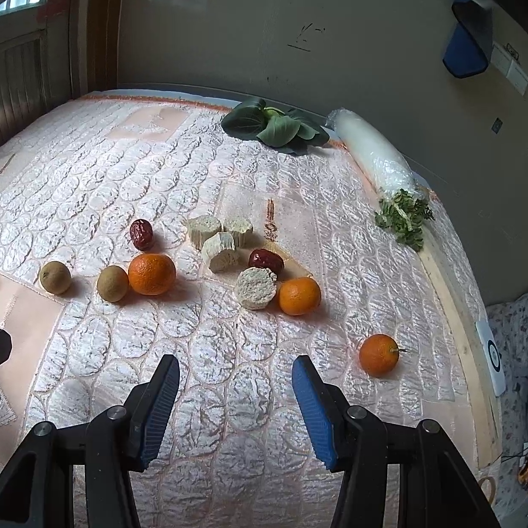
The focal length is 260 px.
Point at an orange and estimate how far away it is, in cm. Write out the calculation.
Location: (152, 274)
Edges: (151, 253), (151, 295)
Span in the image = 295 - 253 = 42 px
True span ≈ 2.7 cm
Distance = focal length × true span / span in the image = 260 × 2.7 / 42 = 16.7 cm
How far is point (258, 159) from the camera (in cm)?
30.4
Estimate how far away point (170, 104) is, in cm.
37.5
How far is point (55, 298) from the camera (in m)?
0.164
